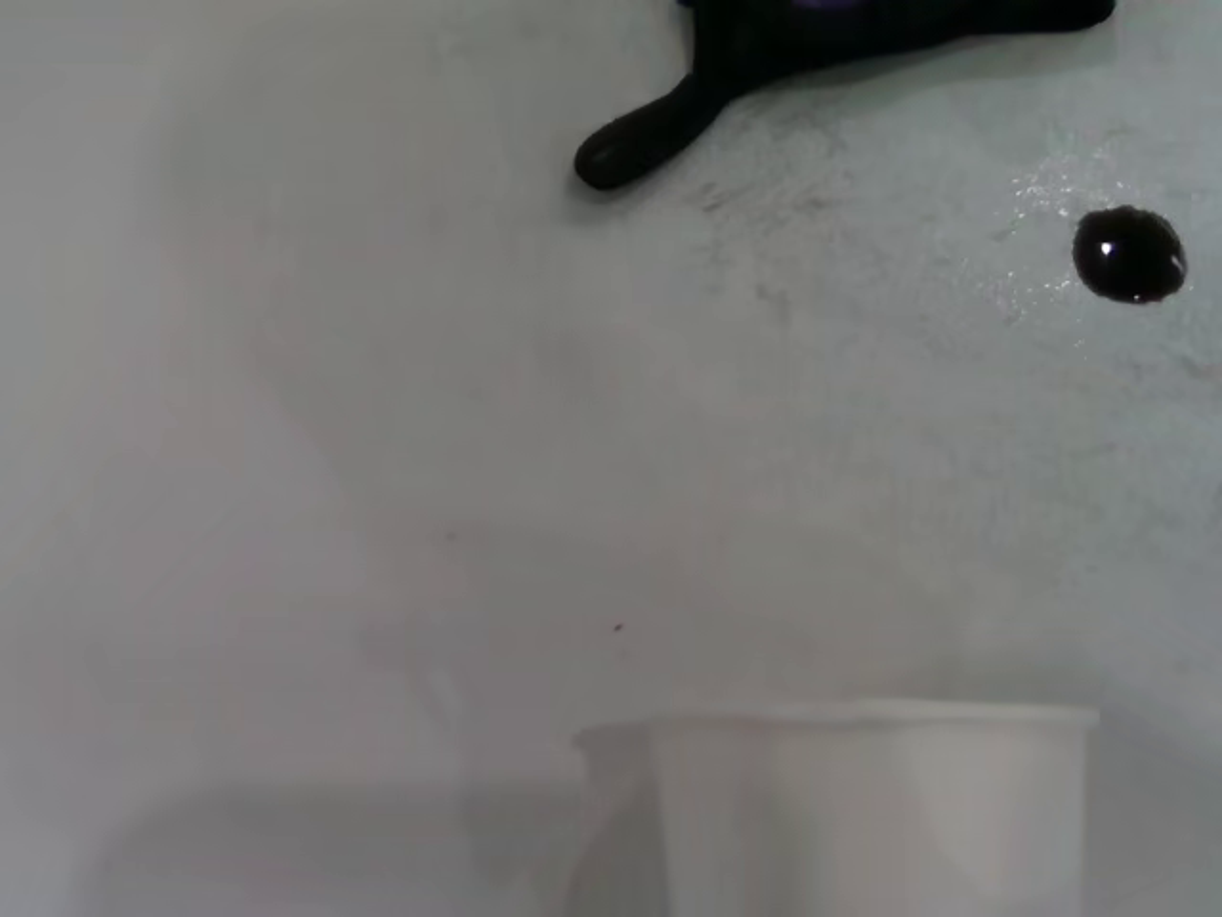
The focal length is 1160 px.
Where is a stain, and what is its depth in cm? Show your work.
Location: (1129, 256)
Endpoints: (1072, 255), (1184, 255)
Span in pixels = 1184 - 1072 = 112 px
Actual span ≈ 2.5 cm
Distance from the camera = focal length * actual span / span in pixels = 1160 * 2.5 / 112 = 25.9 cm
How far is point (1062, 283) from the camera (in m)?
0.266
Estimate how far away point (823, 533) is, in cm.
25.2
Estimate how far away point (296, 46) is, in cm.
30.5
